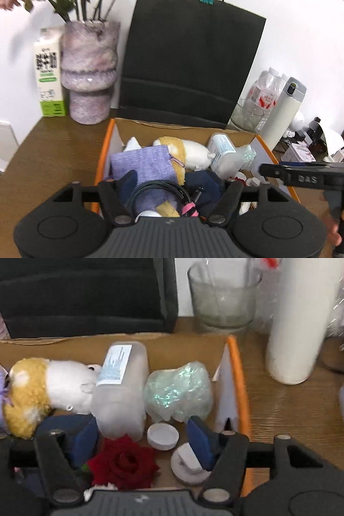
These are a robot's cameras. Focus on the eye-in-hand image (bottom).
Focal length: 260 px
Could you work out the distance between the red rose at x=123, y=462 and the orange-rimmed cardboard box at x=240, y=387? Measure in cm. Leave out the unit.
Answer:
11.1
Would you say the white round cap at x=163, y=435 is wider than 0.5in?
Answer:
yes
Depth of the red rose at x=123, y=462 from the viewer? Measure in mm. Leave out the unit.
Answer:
193
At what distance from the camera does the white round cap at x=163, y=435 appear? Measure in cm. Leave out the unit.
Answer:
22.0
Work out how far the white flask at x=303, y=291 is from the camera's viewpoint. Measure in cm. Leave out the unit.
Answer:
19.5
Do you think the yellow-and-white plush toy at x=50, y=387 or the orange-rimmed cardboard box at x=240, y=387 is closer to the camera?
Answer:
orange-rimmed cardboard box
